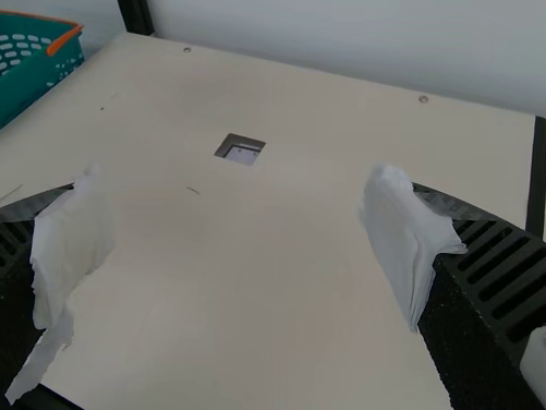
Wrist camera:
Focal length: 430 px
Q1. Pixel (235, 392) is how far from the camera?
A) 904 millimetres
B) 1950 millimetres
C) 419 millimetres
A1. C) 419 millimetres

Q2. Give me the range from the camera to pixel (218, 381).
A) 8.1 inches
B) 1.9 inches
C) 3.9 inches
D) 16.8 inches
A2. D) 16.8 inches

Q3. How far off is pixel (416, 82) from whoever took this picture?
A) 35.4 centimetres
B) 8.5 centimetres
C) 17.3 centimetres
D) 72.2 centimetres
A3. D) 72.2 centimetres

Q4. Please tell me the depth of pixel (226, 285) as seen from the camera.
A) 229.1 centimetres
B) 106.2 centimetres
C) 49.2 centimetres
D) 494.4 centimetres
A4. C) 49.2 centimetres

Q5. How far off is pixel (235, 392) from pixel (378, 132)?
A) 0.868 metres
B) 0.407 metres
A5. B) 0.407 metres

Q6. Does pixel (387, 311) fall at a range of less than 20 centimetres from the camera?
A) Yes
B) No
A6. B) No

